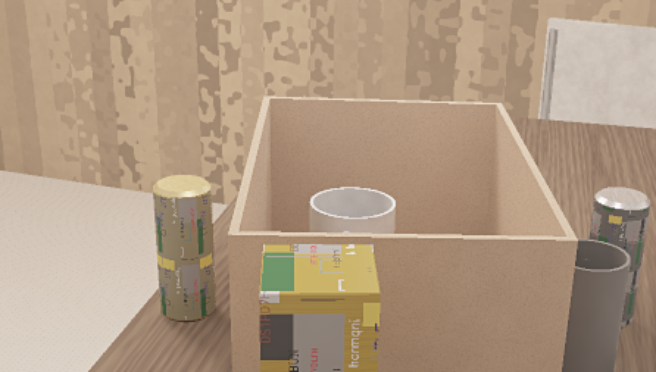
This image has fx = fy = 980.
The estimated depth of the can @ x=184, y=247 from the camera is 923 mm.
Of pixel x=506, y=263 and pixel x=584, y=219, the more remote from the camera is pixel x=584, y=219.
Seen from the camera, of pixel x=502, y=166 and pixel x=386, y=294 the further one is pixel x=502, y=166.
